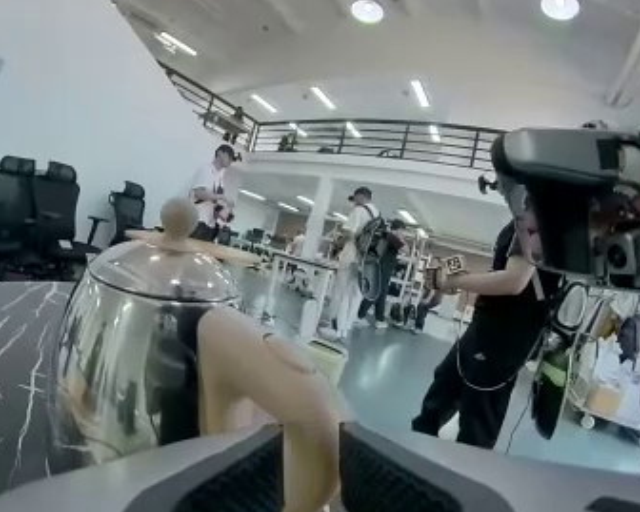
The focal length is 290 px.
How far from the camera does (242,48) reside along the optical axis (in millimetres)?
6462

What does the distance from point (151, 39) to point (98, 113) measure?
17.474ft

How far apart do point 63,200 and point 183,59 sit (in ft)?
23.294

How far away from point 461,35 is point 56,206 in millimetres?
6544

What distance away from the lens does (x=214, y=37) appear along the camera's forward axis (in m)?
6.090

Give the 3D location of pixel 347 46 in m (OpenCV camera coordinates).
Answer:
(0.590, -4.466, 5.455)

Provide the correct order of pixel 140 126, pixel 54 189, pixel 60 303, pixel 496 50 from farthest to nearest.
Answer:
pixel 496 50
pixel 140 126
pixel 54 189
pixel 60 303

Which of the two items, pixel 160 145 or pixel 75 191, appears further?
pixel 160 145

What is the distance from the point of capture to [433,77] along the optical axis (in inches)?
198.71

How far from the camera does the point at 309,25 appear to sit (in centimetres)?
547.5

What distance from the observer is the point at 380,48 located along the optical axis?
5216mm

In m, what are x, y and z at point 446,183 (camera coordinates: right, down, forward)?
(2.066, -1.211, 4.476)

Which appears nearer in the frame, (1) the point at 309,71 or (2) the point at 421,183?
(2) the point at 421,183

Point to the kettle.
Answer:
(128, 351)

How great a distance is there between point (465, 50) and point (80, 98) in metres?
6.058

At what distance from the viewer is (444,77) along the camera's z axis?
194.32 inches

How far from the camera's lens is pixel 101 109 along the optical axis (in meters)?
2.771

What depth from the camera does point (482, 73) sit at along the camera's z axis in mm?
4557
